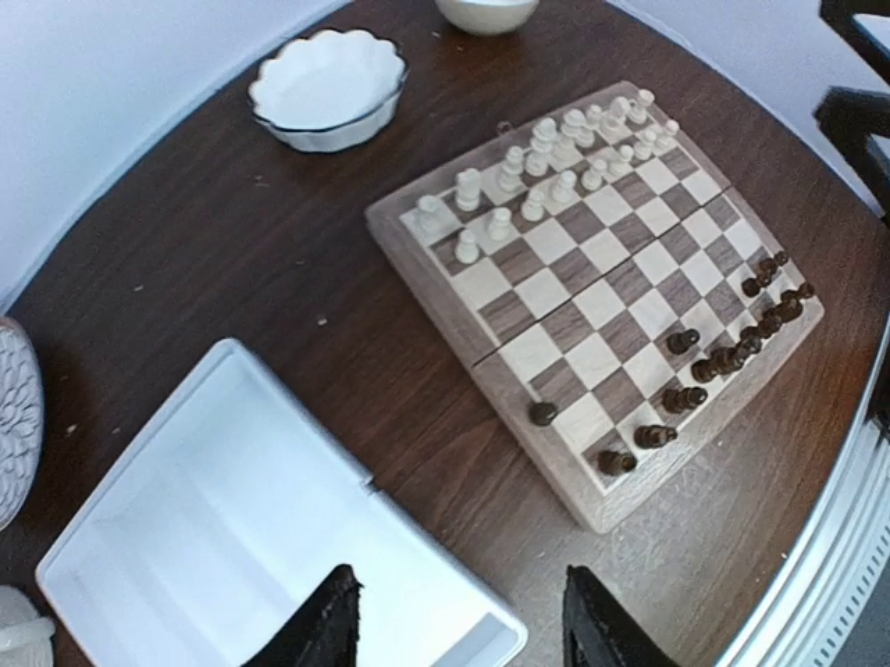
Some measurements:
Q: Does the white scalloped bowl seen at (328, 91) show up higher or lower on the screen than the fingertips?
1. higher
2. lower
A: 1
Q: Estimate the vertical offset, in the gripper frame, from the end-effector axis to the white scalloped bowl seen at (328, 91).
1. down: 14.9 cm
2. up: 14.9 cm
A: 2
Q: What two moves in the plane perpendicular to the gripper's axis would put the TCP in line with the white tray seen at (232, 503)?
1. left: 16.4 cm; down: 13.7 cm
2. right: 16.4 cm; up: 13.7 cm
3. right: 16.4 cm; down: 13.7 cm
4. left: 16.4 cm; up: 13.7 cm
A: 1
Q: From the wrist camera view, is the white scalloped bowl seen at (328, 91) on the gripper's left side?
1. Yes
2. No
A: 1
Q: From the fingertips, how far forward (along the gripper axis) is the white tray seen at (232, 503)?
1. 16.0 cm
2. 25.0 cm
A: 1
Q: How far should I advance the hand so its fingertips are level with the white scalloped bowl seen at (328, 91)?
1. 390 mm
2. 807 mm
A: 1
